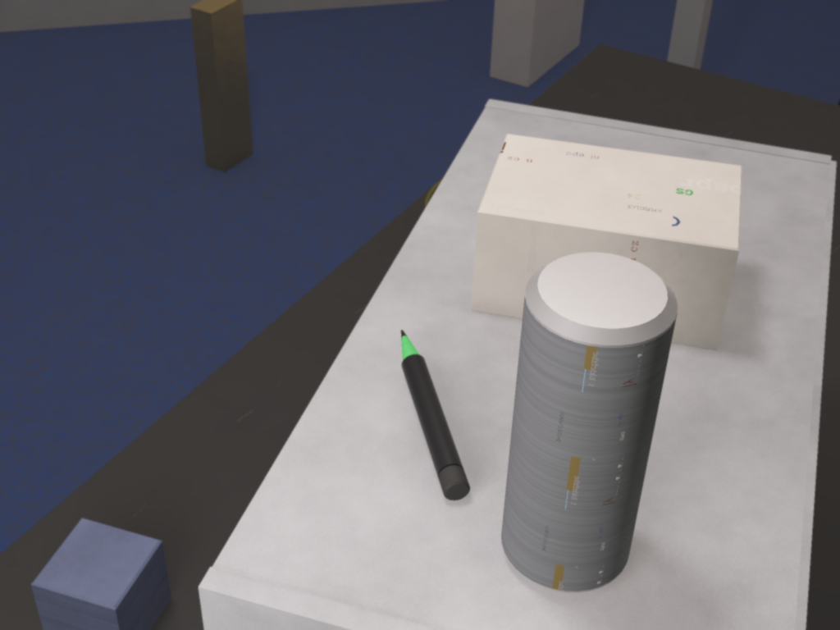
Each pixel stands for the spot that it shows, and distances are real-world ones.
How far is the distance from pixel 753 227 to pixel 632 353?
329 mm

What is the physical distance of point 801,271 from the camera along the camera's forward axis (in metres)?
0.66

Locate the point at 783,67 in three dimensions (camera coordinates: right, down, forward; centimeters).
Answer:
(111.3, -75.7, 358.2)

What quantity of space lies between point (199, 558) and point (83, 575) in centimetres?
9.9

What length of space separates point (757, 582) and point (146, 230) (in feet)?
8.05

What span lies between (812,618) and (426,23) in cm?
325.3

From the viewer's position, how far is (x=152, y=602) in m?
0.71

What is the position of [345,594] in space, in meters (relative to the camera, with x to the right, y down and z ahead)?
(-0.030, 0.111, 0.466)

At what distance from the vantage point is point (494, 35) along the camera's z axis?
133.63 inches

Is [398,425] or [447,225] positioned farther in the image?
[447,225]

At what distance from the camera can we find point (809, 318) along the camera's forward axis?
0.62m

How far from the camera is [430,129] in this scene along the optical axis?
10.546ft

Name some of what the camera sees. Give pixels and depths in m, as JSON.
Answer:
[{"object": "box", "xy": [612, 216], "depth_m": 0.578}, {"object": "cube", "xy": [102, 581], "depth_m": 0.679}]

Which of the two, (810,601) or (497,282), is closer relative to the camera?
(497,282)

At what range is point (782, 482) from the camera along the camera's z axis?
0.52m

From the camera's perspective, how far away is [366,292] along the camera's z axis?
1.00 meters

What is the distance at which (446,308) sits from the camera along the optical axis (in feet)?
2.03

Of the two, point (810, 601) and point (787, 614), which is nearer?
point (787, 614)
